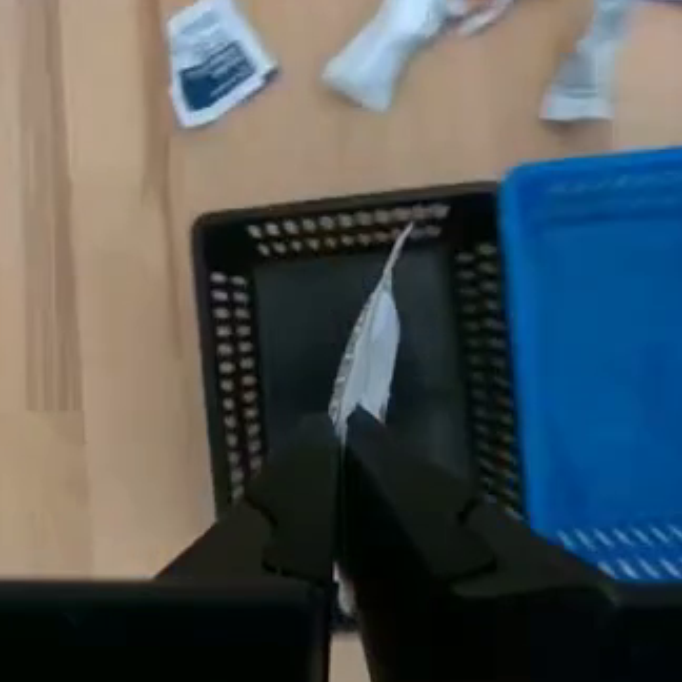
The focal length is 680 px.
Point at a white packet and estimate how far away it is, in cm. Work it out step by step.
Pixel: (222, 57)
Edges: (175, 13), (236, 104)
Size in pixels = √((236 − 175)² + (104 − 13)²) = 110 px
True size ≈ 5.0 cm
Distance = focal length × true size / size in pixels = 680 × 5.0 / 110 = 30.9 cm
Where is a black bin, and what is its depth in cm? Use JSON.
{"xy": [291, 257], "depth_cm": 28.3}
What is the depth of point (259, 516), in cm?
6.9
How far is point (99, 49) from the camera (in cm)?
30.8
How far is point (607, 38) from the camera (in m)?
0.276
